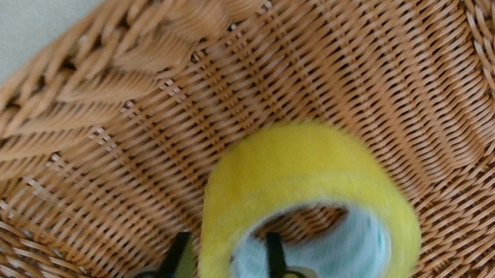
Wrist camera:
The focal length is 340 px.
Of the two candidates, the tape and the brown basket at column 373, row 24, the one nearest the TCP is the tape.
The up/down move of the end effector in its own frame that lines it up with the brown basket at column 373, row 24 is 0.114 m up.
